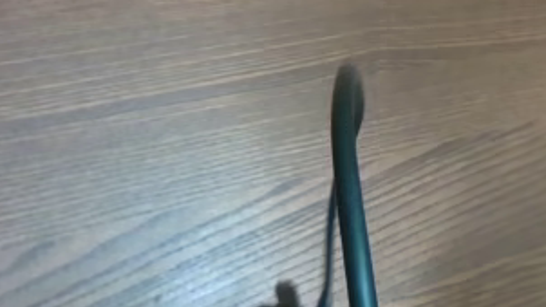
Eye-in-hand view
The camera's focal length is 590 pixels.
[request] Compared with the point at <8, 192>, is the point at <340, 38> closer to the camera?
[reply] no
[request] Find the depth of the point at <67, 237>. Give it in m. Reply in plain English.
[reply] About 0.438m.
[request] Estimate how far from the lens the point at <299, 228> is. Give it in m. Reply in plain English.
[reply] The point at <299, 228> sits about 0.478m away.
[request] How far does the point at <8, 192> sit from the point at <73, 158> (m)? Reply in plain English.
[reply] It comes to 0.048m.
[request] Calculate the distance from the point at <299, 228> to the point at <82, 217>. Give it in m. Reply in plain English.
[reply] 0.159m or so.
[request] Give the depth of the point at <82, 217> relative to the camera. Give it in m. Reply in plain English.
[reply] Estimated at 0.445m.
